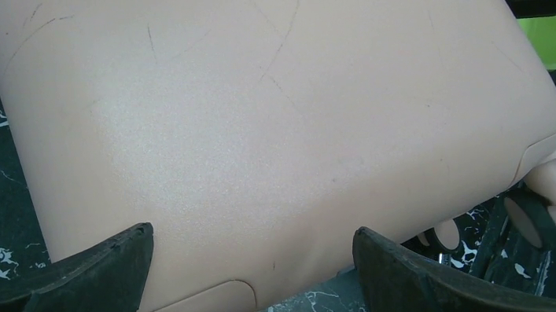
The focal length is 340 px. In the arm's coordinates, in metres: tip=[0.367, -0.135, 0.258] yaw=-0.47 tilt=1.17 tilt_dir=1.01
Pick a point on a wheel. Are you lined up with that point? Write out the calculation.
Wheel: pixel (530, 216)
Spot straight below the gripper: (244, 237)
Offset right in the picture: about 0.244 m
Offset up in the picture: about 0.033 m
Picture right, in the arm's axes = (cos(yaw), sin(yaw)) = (cos(-0.47), sin(-0.47)) = (0.892, -0.453)
Picture up, in the arm's axes = (-sin(yaw), cos(yaw)) = (0.453, 0.892)
Move = offset right * picture right + offset up * picture up = 0.244 * (0.892, -0.453) + 0.033 * (0.453, 0.892) = (0.233, -0.081) m
New position = tip + move = (0.367, -0.135) + (0.233, -0.081) = (0.600, -0.216) m
Length of the move = sqrt(0.233^2 + (-0.081)^2) = 0.247 m
Lined up (within 0.02 m)? 0.247 >= 0.02, so no
